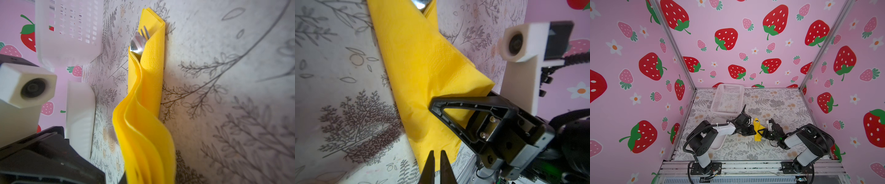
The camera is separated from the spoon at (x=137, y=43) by 97 millimetres.
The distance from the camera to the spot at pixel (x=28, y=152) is 94 millimetres.
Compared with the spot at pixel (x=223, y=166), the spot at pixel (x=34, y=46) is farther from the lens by 478 millimetres.
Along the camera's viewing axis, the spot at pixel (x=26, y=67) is 92 millimetres out.
